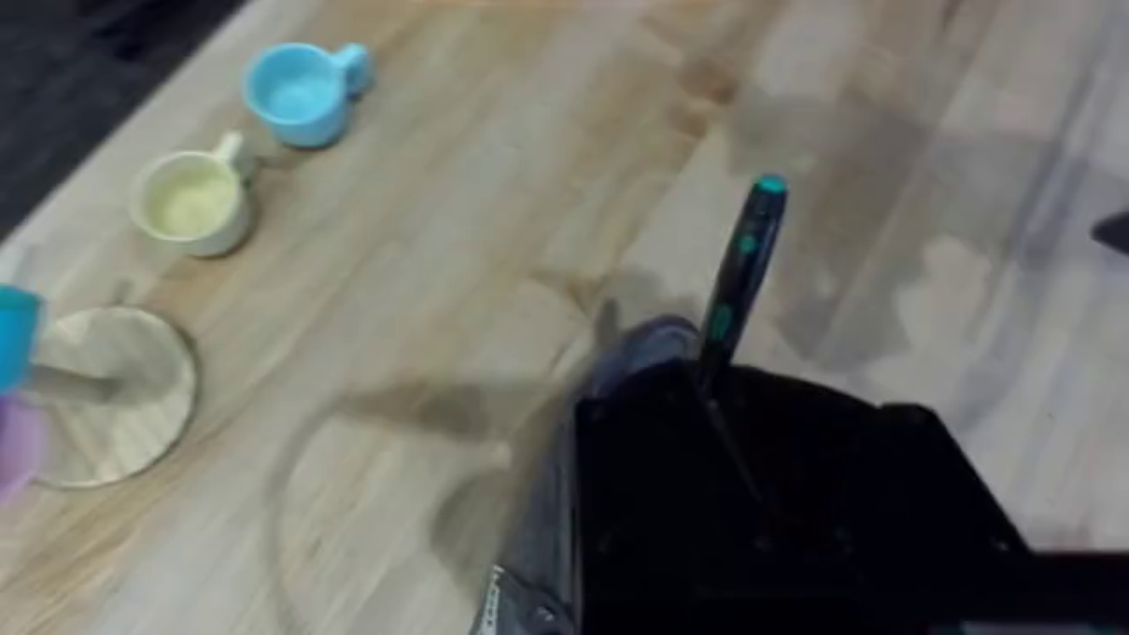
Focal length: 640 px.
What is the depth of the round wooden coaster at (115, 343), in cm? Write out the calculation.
Physical size ≈ 9.8 cm
Opposite edges: (104, 307), (123, 477)
Size in the image = sqrt((123 - 104)^2 + (477 - 307)^2) = 171 px
Distance = focal length * physical size / size in the image = 640 * 9.8 / 171 = 36.7 cm
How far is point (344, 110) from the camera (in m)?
0.406
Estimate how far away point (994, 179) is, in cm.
45.9
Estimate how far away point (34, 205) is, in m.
1.236
